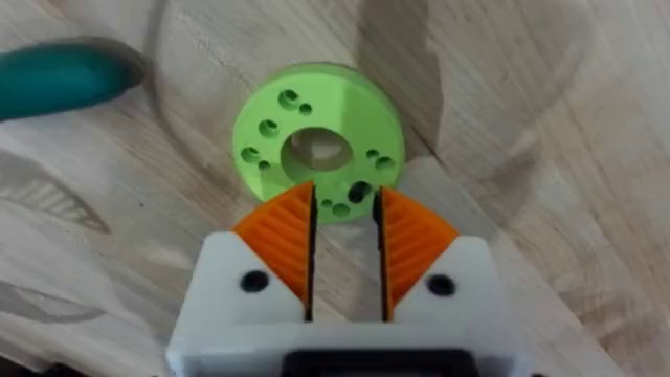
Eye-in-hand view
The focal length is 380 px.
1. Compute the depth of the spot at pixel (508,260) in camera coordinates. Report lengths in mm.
250 millimetres
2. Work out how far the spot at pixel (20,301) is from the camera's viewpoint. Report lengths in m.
0.318 metres
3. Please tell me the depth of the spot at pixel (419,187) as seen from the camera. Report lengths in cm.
22.3 centimetres
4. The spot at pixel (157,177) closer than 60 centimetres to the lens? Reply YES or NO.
YES
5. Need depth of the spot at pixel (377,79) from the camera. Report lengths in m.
0.188 metres
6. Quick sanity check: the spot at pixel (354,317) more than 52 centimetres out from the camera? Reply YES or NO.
NO
